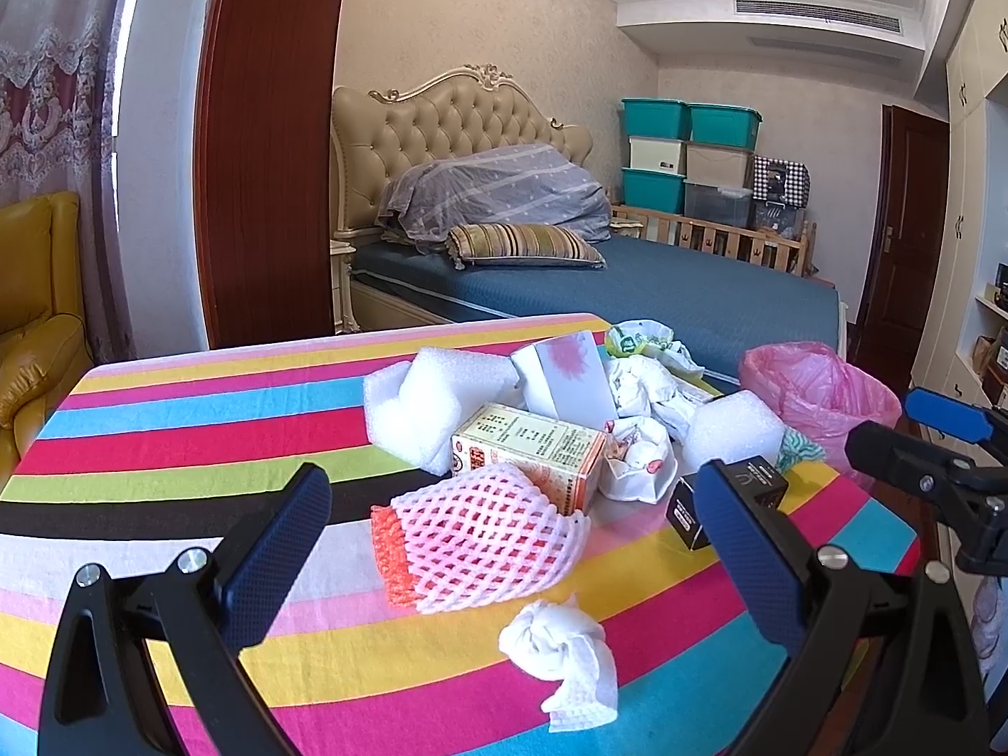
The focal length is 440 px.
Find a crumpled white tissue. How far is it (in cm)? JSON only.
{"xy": [562, 656], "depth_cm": 16.3}
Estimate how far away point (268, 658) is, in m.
0.164
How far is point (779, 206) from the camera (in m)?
2.765
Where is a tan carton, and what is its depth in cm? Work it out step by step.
Location: (529, 455)
Opposite edges: (453, 437), (598, 476)
Span in pixels = √((598 - 453)² + (476 - 437)²) = 150 px
Actual span ≈ 10.2 cm
Distance from the camera = focal length · actual span / span in pixels = 440 · 10.2 / 150 = 29.9 cm
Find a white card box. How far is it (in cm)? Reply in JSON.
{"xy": [567, 377], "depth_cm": 36.0}
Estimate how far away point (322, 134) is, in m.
0.728
